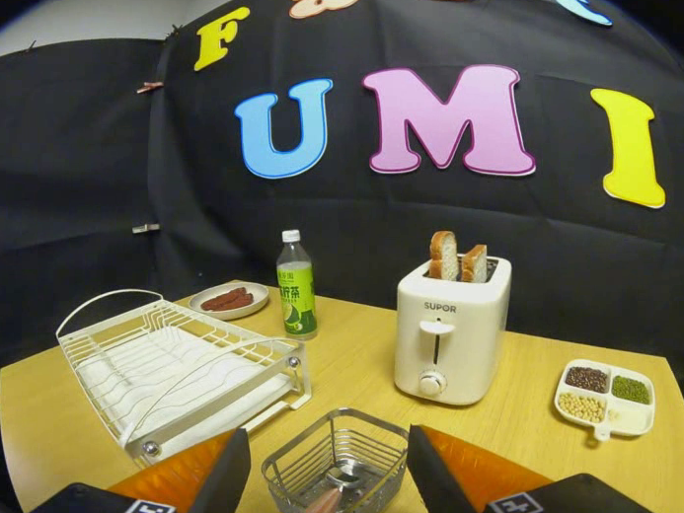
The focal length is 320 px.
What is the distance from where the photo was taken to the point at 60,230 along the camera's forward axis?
757 mm

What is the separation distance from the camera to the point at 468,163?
23.38 inches

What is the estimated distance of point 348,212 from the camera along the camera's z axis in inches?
29.52

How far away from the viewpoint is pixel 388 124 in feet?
2.136

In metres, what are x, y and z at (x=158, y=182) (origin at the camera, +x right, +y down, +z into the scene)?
(-0.657, -0.340, 1.023)

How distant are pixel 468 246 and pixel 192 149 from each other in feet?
3.010

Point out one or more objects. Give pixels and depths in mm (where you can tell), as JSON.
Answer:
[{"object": "split tray", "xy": [604, 397]}, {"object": "small dish", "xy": [228, 300], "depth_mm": 727}, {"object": "white dish rack", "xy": [178, 372], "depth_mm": 424}, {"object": "wooden bench", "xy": [540, 431], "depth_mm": 262}, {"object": "wire basket", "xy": [338, 472]}, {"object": "toaster", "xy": [450, 331], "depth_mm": 310}]

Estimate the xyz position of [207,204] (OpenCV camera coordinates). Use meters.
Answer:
(-0.431, -0.207, 0.984)

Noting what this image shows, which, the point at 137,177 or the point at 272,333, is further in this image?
the point at 137,177

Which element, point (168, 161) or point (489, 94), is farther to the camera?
point (168, 161)

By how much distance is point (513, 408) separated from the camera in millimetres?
313

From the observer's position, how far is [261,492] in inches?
8.45

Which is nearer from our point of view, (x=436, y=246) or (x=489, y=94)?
(x=436, y=246)

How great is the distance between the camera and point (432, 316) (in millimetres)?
326

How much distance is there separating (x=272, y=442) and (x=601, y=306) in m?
0.671

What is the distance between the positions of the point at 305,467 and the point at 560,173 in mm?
685

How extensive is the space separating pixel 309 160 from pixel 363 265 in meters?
0.325

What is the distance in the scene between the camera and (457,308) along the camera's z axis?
1.025 ft
